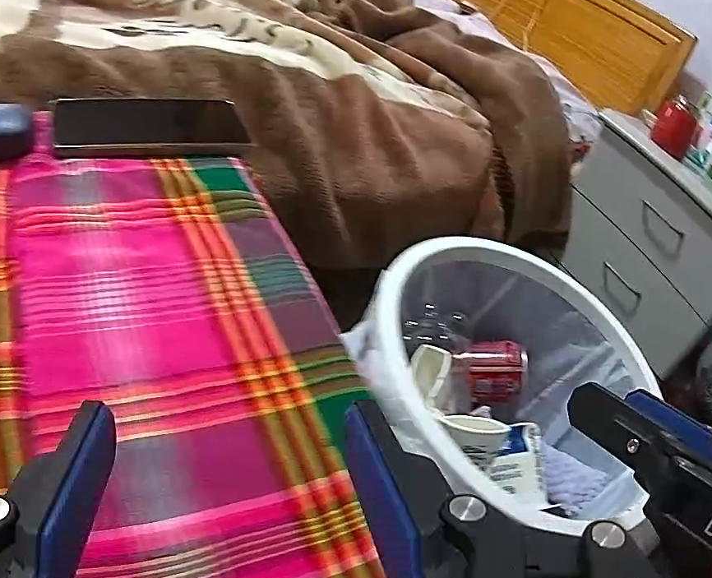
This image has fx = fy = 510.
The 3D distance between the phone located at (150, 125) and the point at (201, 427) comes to 25 cm.
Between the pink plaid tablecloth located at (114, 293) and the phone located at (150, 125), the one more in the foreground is the pink plaid tablecloth.
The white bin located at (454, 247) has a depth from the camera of 37 cm.
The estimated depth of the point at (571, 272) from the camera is 93 cm.
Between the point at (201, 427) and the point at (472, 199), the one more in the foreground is the point at (201, 427).
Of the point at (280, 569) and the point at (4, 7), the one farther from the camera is the point at (4, 7).
